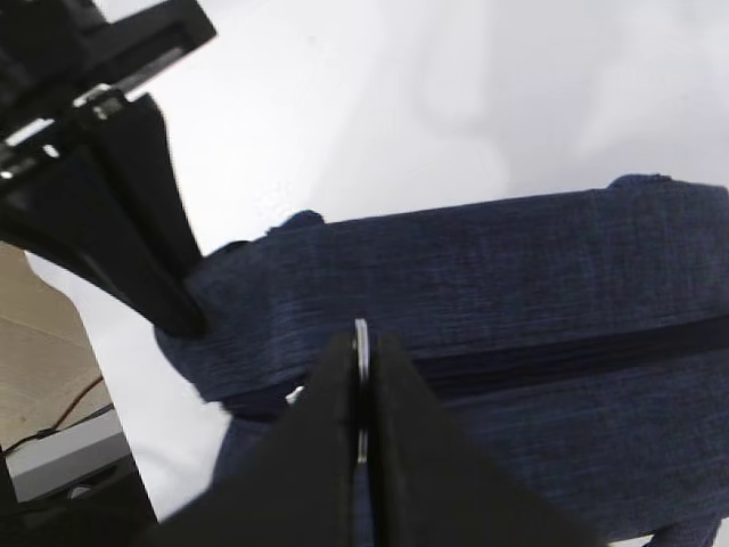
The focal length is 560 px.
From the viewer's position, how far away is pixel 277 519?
0.195ft

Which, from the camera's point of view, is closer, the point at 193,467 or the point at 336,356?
the point at 336,356

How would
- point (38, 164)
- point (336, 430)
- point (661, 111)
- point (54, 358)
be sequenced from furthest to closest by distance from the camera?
point (54, 358)
point (661, 111)
point (38, 164)
point (336, 430)

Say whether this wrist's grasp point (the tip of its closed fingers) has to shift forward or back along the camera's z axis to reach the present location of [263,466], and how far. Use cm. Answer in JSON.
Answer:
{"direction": "back", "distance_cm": 4.9}

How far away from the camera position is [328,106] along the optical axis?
440 millimetres

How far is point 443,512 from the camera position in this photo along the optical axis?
6.1 centimetres

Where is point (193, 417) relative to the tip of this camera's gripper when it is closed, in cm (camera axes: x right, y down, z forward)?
(-12.4, 9.3, 28.5)

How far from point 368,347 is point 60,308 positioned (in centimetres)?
199.0

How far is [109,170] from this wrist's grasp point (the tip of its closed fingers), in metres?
0.105

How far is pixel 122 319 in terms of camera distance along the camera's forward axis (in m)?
0.442

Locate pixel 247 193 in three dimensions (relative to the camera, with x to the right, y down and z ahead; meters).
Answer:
(-0.093, -0.047, 0.435)

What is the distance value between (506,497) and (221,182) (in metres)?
0.408

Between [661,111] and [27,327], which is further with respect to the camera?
[27,327]

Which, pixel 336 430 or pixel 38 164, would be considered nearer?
pixel 336 430

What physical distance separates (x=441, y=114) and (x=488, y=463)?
372mm

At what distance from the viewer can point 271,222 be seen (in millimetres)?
425

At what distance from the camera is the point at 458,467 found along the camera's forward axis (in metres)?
0.071

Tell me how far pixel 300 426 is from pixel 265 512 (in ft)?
0.068

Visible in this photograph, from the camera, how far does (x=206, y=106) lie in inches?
18.20

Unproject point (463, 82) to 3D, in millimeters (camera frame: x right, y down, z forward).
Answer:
(72, -128, 423)

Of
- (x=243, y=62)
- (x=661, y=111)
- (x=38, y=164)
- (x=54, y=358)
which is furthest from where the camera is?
(x=54, y=358)

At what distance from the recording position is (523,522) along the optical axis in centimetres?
5.9

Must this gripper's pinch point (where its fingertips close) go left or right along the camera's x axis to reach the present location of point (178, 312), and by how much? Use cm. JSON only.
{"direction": "left", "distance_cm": 6.2}

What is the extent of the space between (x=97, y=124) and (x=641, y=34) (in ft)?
1.257

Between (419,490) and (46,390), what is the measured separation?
203.9 centimetres

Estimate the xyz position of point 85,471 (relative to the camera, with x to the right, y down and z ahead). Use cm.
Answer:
(-48.3, 37.5, 96.9)

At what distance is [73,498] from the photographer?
32.34 inches
